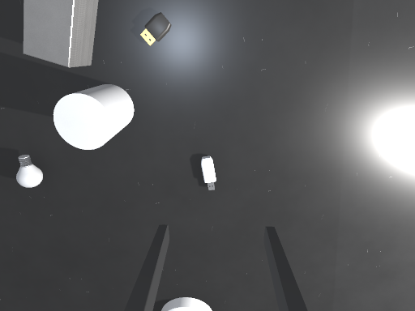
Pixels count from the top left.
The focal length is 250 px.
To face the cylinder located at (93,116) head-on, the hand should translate 11.2 centimetres left and 3.2 centimetres up.
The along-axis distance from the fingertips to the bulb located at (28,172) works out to 15.3 centimetres.
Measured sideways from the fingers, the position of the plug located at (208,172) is 0.9 centimetres left.
